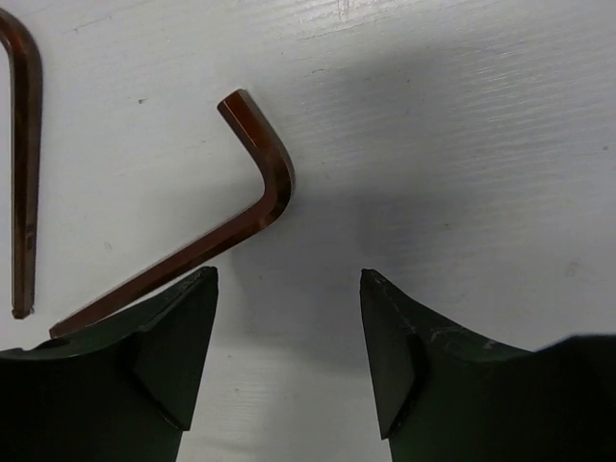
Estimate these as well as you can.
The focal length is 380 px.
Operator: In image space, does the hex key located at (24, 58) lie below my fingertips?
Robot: no
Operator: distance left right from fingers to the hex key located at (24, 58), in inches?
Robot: 3.8 left
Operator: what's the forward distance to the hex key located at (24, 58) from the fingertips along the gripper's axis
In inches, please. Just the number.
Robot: 2.2
